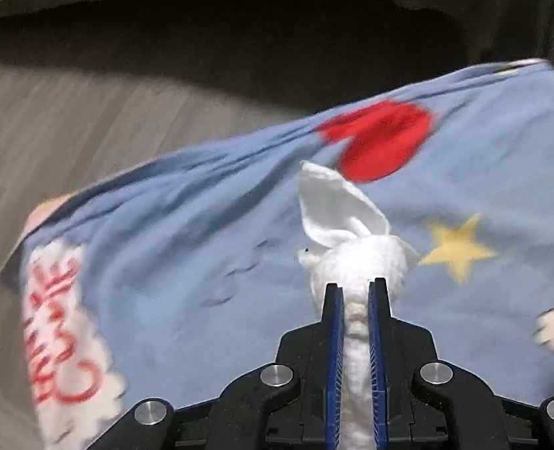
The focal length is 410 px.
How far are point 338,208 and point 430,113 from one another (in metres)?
0.188

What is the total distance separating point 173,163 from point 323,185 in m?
0.168

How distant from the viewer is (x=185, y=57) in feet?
2.352

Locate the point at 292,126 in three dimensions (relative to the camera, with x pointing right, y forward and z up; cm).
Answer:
(1.1, 30.6, 7.5)

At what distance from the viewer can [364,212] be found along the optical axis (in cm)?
15.6

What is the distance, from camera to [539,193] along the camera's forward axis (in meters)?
0.265

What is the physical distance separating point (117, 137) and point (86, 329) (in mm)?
474

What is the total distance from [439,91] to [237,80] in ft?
1.450

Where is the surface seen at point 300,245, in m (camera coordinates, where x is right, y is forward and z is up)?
(0.015, 0.267, -0.013)

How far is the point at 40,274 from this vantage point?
0.270 meters

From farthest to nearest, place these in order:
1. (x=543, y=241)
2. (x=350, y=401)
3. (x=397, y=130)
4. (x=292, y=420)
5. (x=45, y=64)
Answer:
1. (x=45, y=64)
2. (x=397, y=130)
3. (x=543, y=241)
4. (x=350, y=401)
5. (x=292, y=420)

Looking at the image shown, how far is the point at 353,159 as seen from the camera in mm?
286

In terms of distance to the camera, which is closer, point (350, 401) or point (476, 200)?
point (350, 401)

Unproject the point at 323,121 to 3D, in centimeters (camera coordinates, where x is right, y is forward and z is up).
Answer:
(3.4, 30.1, 7.8)

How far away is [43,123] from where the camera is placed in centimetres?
68.8

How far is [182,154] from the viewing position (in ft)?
0.974

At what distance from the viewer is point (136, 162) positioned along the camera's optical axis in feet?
2.017

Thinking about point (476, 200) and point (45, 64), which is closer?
point (476, 200)

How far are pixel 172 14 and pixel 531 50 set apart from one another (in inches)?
27.95

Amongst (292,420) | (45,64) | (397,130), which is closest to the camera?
(292,420)

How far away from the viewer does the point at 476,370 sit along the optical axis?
0.218 meters

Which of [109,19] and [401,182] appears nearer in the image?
[401,182]

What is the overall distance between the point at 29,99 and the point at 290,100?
1.870 feet
